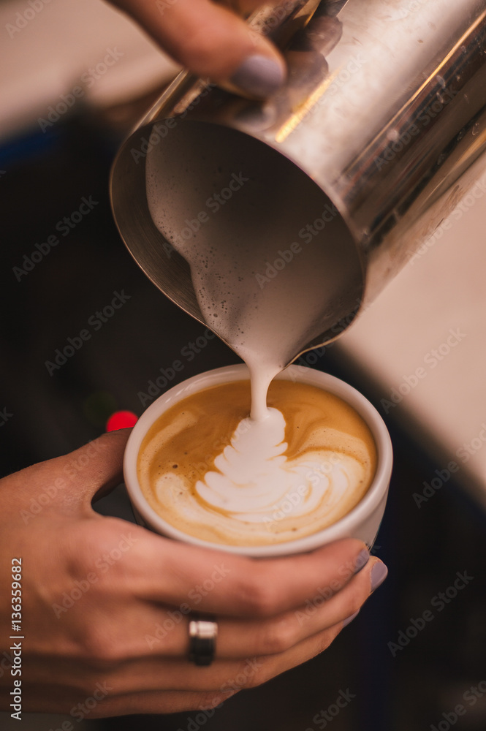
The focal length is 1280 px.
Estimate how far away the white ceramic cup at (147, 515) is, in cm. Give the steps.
Edge pixels: (123, 461), (392, 461)
True size ≈ 8.9 cm
Apparent size = 392 - 123 = 269 px
Depth = focal length · true size / apparent size = 1280 · 8.9 / 269 = 42.3 cm
